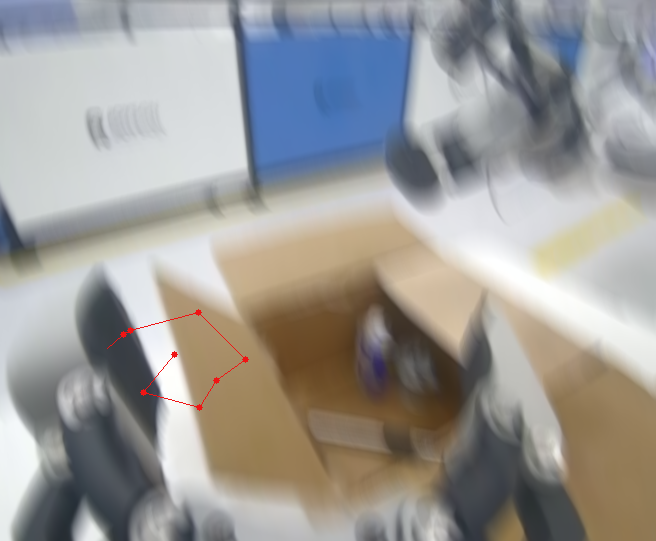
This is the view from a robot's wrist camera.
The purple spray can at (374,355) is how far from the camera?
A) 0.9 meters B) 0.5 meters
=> B
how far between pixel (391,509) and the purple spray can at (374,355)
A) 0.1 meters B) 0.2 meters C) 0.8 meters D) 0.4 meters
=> D
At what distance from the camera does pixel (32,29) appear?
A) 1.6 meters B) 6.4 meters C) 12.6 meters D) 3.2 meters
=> A
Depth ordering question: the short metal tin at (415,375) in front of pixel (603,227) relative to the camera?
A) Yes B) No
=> A
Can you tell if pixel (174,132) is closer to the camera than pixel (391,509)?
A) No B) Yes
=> A
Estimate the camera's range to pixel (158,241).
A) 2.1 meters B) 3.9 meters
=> A
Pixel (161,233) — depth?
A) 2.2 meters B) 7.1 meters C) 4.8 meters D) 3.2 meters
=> A
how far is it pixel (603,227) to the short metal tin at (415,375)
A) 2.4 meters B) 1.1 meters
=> A
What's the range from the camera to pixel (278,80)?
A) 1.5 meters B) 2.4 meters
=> B
